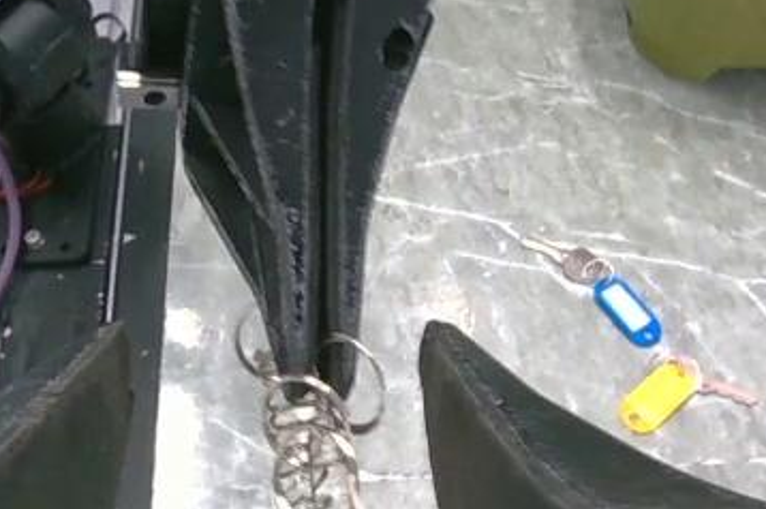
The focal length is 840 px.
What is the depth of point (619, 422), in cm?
47.4
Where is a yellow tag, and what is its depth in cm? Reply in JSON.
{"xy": [668, 383], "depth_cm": 47.9}
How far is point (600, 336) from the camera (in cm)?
50.2
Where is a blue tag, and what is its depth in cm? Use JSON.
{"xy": [617, 298], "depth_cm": 51.0}
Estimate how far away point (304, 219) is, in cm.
18.4
